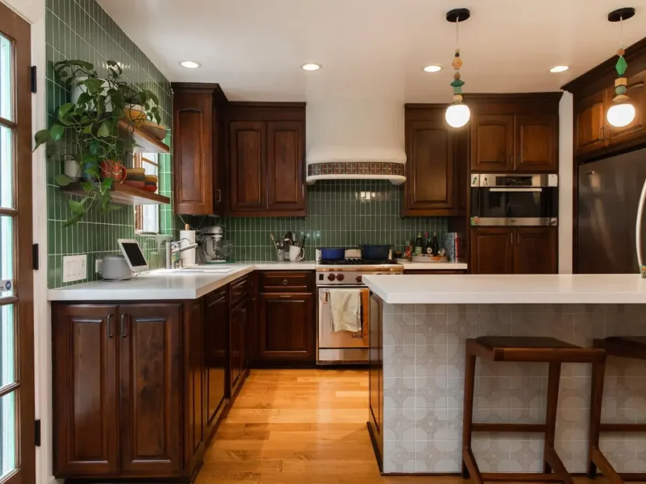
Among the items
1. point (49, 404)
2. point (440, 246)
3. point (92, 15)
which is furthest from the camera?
point (440, 246)

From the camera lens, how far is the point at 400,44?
111 inches

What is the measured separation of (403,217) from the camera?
14.6 feet

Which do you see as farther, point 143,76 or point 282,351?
point 282,351

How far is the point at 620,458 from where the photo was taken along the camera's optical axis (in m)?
2.08

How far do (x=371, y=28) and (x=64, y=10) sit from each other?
1597 mm

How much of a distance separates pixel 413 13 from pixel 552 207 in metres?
2.28

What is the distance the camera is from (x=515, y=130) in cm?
390

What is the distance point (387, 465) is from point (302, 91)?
2.90 metres

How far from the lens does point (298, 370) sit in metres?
3.80

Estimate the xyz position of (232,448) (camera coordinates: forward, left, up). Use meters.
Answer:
(2.36, 0.48, -1.11)

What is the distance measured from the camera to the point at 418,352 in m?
2.04

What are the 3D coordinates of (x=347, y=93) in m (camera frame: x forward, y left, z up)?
(3.79, -0.21, 1.27)

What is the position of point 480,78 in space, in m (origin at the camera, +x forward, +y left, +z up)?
(3.46, -1.23, 1.29)

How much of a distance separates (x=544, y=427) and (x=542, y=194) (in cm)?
246

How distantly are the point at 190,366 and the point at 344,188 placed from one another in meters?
2.83

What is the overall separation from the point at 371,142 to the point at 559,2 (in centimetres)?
181

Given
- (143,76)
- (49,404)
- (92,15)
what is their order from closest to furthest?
(49,404), (92,15), (143,76)

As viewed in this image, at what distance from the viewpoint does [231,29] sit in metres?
2.60

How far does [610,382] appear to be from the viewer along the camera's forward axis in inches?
80.9

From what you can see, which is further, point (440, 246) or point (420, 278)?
point (440, 246)

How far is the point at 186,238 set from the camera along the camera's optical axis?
3.55 metres

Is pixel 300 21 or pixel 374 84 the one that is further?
pixel 374 84
